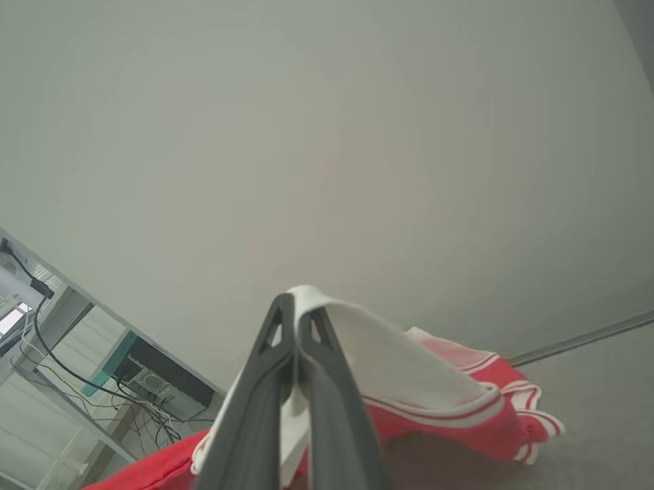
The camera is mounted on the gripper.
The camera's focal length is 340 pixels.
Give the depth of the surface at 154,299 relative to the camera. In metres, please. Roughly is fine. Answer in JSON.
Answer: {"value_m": 0.60}
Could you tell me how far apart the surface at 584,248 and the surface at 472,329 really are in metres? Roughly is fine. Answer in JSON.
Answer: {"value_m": 0.19}
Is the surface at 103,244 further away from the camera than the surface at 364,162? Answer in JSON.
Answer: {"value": true}
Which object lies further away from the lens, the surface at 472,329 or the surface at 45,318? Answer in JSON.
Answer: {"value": "surface at 45,318"}
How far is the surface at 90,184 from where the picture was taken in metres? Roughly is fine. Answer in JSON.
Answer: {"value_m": 0.48}
